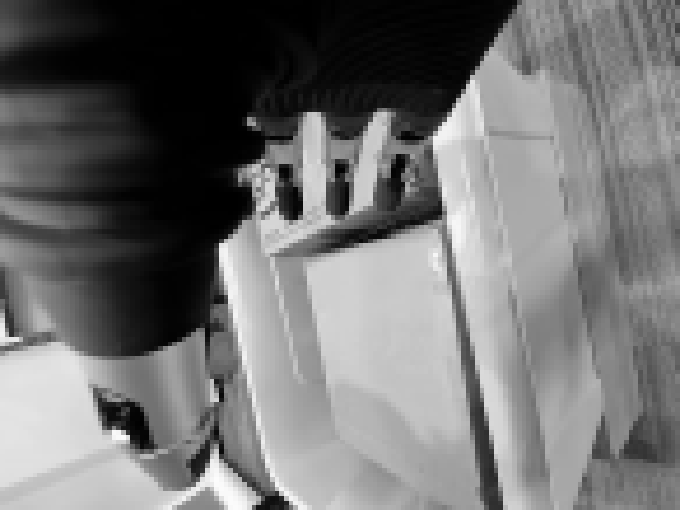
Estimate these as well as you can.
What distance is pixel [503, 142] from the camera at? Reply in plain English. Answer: In this image, the depth of pixel [503, 142] is roughly 28.4 centimetres.
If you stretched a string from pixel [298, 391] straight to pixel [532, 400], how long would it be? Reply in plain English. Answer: Pixel [298, 391] and pixel [532, 400] are 36.3 centimetres apart.
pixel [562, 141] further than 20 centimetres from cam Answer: yes
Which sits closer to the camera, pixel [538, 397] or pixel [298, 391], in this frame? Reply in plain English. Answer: Of pixel [538, 397] and pixel [298, 391], the camera is closer to pixel [538, 397].
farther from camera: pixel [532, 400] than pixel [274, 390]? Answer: no
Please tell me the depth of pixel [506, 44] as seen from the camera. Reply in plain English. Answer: In this image, the depth of pixel [506, 44] is roughly 55.9 centimetres.
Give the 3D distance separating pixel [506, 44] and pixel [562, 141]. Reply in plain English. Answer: From pixel [506, 44] to pixel [562, 141] it is 27.6 centimetres.
